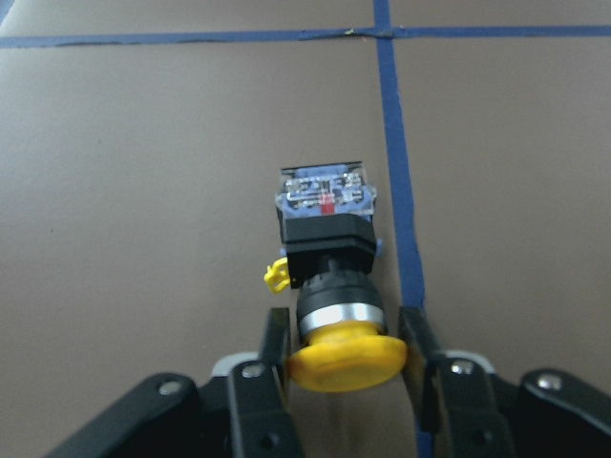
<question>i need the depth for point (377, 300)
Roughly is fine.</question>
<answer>It's roughly 6 inches from the lens.</answer>
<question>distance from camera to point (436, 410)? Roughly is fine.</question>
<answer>It's roughly 4 inches from the lens.</answer>
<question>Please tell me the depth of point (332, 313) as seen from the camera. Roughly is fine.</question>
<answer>The camera is 5 inches from point (332, 313).</answer>
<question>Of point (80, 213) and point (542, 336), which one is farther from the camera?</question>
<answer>Point (80, 213), by depth.</answer>
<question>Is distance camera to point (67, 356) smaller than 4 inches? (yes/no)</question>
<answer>no</answer>
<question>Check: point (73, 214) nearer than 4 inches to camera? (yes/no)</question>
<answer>no</answer>
